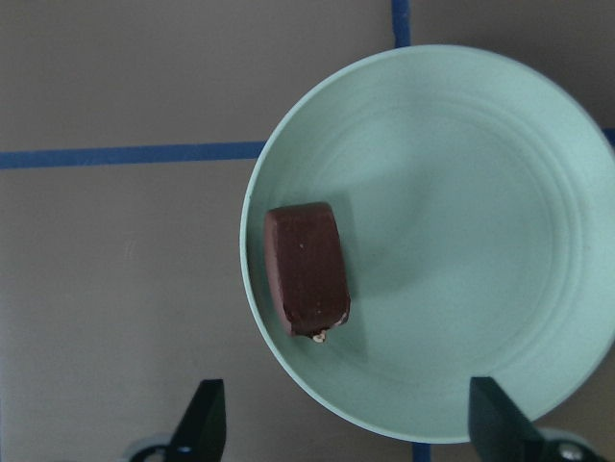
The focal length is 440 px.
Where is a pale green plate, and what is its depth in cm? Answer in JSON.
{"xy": [460, 240], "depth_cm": 24.7}
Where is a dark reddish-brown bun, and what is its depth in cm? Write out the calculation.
Position in the image: (305, 270)
Edge pixels: (296, 205), (316, 340)
Size in the image = √((316 - 296)² + (340 - 205)²) = 136 px
Real size ≈ 6.7 cm
Depth = focal length × real size / size in the image = 440 × 6.7 / 136 = 21.7 cm
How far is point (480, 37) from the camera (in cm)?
25.3
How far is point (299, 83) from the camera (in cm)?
25.4
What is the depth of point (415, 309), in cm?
24.6
